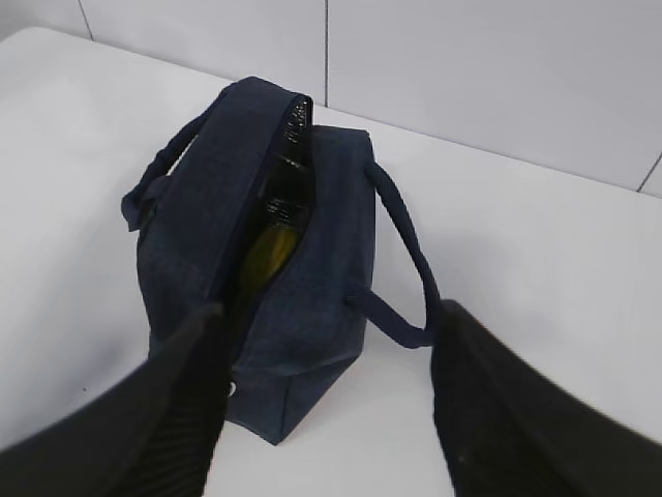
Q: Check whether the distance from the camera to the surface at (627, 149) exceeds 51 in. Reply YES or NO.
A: NO
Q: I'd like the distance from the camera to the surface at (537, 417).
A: The distance between the lens and the surface at (537, 417) is 7.3 cm.
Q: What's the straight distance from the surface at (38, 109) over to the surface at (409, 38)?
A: A straight line from the surface at (38, 109) to the surface at (409, 38) would be 56.2 cm long.
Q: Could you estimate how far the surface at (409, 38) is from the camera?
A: The surface at (409, 38) sits 56.4 cm from the camera.
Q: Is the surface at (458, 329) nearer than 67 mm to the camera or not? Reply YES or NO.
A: NO
